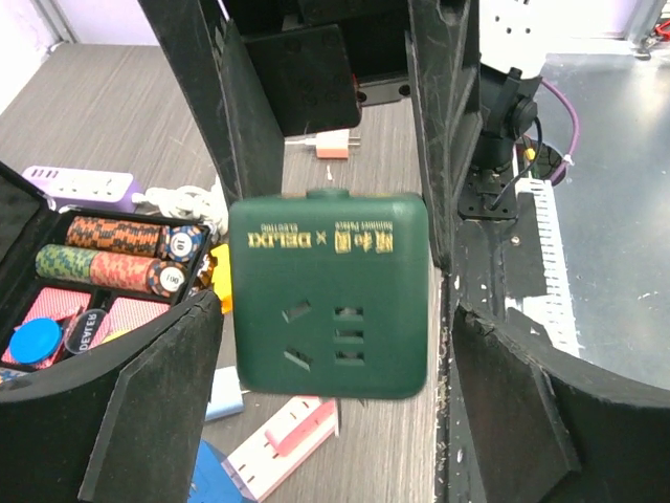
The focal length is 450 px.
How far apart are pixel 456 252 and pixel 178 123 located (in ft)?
1.51

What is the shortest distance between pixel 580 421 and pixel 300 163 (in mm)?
580

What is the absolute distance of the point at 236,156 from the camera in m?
0.15

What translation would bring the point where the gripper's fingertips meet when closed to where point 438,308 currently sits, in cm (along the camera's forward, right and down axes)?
(33.9, 11.1, 4.3)

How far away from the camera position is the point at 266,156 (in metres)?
0.18

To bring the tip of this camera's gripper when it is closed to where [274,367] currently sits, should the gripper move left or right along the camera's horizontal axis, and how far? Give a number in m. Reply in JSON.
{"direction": "left", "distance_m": 0.018}

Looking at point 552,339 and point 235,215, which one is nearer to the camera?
point 235,215

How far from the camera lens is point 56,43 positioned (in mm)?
866

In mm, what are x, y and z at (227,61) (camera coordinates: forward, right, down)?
(151, -36, -63)

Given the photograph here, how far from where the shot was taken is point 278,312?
12.6cm

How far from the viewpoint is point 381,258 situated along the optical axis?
0.12 metres

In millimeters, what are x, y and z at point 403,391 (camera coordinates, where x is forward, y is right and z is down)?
(124, 19, 39)

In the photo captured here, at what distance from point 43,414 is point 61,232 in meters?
0.56

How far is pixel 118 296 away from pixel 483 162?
45.7cm

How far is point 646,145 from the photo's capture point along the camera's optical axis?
1.953 feet

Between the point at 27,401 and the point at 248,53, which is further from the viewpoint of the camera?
the point at 248,53

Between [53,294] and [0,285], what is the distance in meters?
0.05

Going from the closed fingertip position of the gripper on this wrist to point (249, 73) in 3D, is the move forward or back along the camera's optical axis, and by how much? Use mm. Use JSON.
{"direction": "forward", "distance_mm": 24}

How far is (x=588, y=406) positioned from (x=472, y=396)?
59 millimetres

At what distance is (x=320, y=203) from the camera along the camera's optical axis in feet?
0.40

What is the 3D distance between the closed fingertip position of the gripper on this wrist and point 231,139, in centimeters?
6.6

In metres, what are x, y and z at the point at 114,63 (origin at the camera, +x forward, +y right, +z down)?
(0.797, -0.385, -0.329)

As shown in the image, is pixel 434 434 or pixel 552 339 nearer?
pixel 434 434

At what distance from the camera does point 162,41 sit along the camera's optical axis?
0.486 ft

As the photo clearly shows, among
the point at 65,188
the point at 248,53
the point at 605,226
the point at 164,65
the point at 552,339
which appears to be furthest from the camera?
the point at 164,65

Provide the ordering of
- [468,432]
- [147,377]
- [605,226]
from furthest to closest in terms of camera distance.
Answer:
[605,226] → [468,432] → [147,377]

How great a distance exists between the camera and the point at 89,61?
0.81 metres
